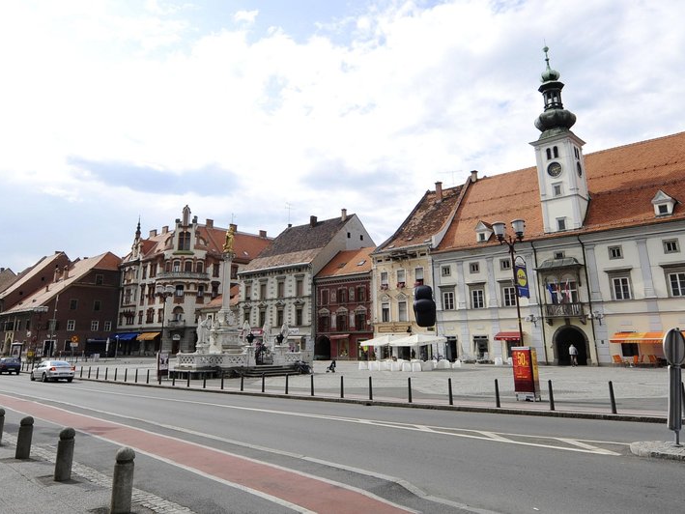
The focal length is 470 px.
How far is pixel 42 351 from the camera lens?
219ft

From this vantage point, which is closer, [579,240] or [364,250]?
[579,240]

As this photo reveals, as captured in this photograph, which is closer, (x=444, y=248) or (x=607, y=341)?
(x=607, y=341)

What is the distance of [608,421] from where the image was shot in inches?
477

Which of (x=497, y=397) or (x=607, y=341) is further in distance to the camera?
(x=607, y=341)

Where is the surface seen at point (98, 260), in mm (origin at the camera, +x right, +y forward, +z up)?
(-41148, 78906, -578)

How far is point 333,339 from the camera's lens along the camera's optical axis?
52.8m

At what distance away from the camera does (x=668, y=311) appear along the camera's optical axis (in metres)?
33.7

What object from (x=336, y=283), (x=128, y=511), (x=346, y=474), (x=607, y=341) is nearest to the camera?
(x=128, y=511)

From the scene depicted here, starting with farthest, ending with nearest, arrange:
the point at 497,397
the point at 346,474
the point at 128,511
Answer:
the point at 497,397 > the point at 346,474 > the point at 128,511

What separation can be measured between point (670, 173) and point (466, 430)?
35856mm

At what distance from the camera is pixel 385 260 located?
49.4m

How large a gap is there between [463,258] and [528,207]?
7.50 m

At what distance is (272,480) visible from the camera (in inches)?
271

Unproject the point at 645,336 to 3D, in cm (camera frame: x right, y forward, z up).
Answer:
(2112, 3365, -556)

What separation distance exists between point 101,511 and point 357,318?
46802 millimetres

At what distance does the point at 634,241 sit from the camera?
35532 mm

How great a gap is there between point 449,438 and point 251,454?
411cm

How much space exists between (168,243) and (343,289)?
3190 centimetres

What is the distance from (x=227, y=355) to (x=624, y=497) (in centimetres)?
2794

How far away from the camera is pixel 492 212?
149ft

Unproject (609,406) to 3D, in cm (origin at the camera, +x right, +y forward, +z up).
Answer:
(782, 1415, -438)

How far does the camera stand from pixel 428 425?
1174 cm
